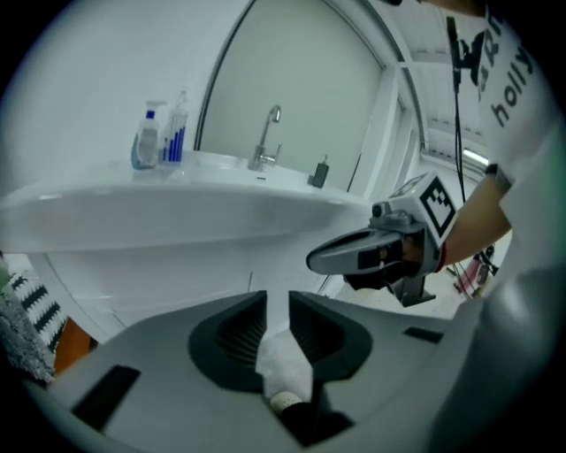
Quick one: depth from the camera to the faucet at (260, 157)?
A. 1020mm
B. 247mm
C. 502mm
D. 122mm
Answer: C
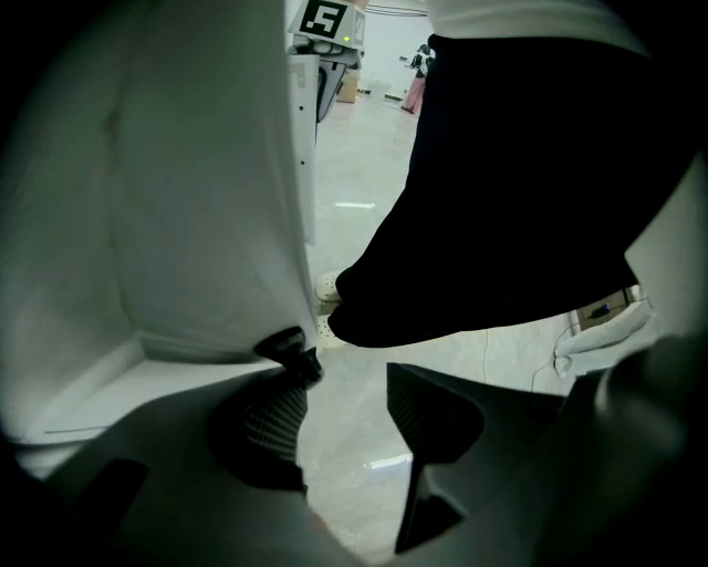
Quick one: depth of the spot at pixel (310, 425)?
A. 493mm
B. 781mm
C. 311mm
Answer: A
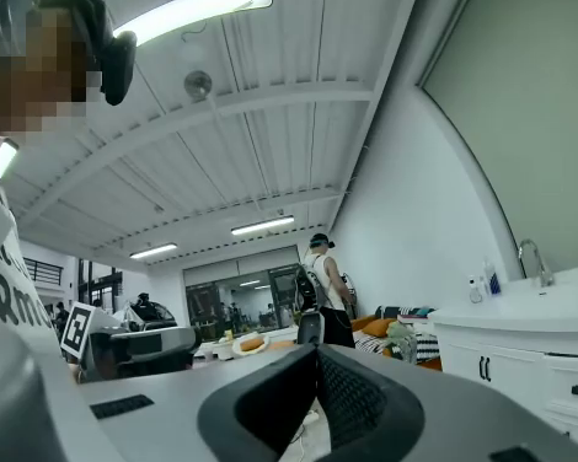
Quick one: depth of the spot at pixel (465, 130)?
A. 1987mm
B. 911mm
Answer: B
